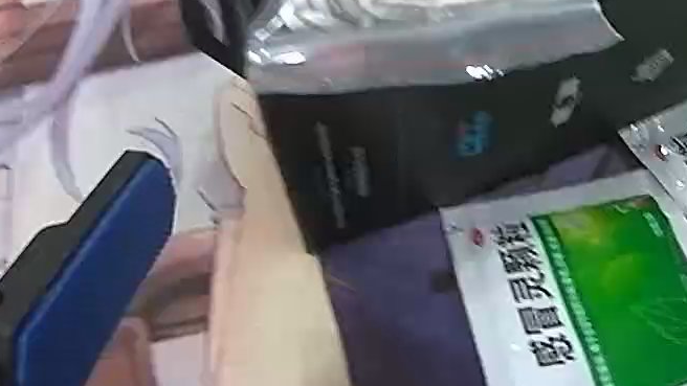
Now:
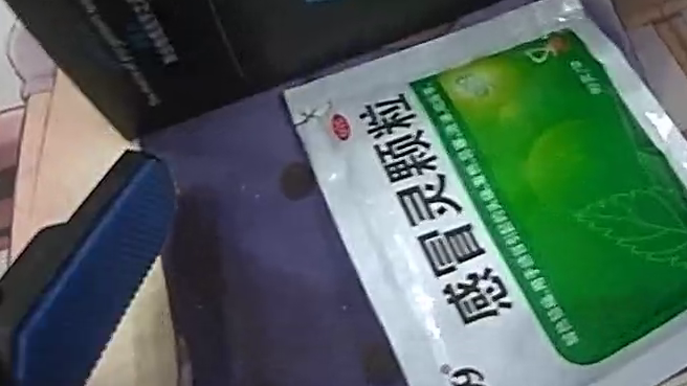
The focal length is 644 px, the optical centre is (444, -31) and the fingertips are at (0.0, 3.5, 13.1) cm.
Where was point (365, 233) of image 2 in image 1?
[483, 309]
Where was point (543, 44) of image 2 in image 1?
[627, 201]
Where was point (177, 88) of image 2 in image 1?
[359, 214]
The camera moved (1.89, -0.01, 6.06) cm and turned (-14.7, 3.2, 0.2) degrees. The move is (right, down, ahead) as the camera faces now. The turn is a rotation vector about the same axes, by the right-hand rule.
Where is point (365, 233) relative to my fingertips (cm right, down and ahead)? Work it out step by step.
Same point in image 1: (483, 309)
Lens distortion: too large to triangulate
Depth by eye: about 11.5 cm
Right of the camera: about -1.5 cm
Down from the camera: about 5.0 cm
Offset = (right, down, depth) - fingertips = (-1.5, 5.0, 11.5) - (0.0, 3.5, 13.1) = (-1.5, 1.5, -1.6) cm
Would closing now pinch that exact spot? maybe
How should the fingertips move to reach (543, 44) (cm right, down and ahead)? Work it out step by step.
Same point in image 1: (627, 201)
Lens distortion: too large to triangulate
Depth by eye: about 14.4 cm
Right of the camera = (x - centre x) * depth / focal length = (543 - 444) * 14.4 / 644 = 2.2 cm
Down from the camera = (y - centre y) * depth / focal length = (44 - (-31)) * 14.4 / 644 = 1.7 cm
Offset = (right, down, depth) - fingertips = (2.2, 1.7, 14.4) - (0.0, 3.5, 13.1) = (2.2, -1.8, 1.3) cm
Would closing now pinch that exact spot? no
